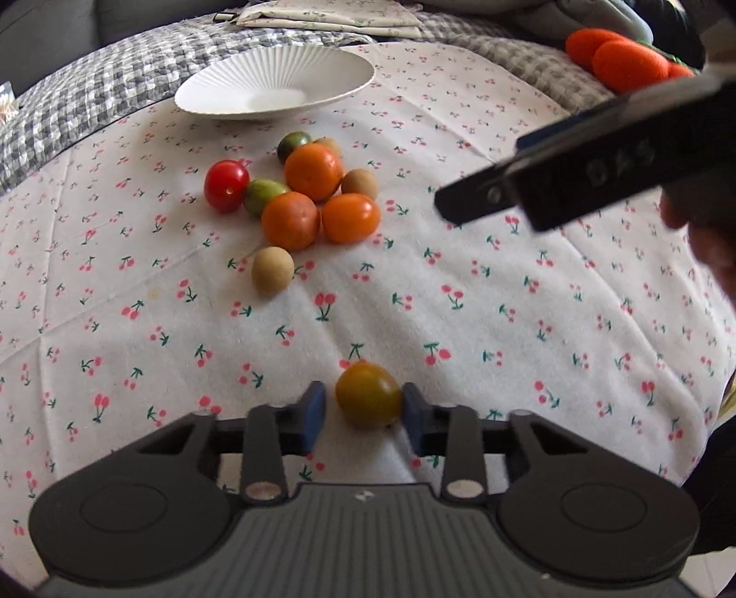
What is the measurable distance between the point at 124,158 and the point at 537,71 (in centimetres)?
55.5

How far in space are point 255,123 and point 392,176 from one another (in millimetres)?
165

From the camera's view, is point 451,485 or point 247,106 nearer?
point 451,485

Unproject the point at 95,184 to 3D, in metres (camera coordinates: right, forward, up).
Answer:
(-0.276, 0.255, 0.129)

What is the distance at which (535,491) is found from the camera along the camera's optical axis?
55mm

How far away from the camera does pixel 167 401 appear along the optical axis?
0.526ft

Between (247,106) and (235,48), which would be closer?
(247,106)

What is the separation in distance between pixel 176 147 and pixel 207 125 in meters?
0.044

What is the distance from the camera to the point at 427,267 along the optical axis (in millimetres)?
215

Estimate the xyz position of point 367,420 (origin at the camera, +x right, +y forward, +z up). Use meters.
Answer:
(0.002, 0.142, -0.048)

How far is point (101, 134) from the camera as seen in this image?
30.4 centimetres

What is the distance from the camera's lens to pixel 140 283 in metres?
0.199

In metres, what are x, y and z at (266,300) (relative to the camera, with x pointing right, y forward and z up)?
(-0.057, 0.196, 0.005)

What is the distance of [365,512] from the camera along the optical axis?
0.055 meters

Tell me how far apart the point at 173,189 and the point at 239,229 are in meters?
0.092

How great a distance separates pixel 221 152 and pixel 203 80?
0.141m

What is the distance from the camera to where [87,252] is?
0.211m

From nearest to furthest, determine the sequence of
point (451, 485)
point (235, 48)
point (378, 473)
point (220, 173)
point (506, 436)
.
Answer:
point (451, 485), point (506, 436), point (378, 473), point (220, 173), point (235, 48)

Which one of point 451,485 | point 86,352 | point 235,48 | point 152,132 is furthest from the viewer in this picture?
point 235,48

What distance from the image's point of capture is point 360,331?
0.617 ft

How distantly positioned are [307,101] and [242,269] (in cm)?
23.0

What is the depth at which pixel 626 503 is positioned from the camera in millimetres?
44
